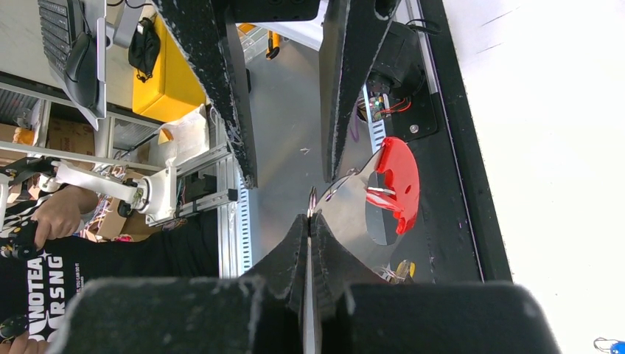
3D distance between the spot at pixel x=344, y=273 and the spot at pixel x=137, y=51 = 2710 mm
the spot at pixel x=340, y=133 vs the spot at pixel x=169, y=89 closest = the spot at pixel x=340, y=133
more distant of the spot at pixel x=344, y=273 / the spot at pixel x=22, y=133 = the spot at pixel x=22, y=133
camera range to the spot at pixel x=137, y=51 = 2273 mm
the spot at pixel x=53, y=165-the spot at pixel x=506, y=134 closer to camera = the spot at pixel x=506, y=134
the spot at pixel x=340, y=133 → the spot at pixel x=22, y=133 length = 2779 mm
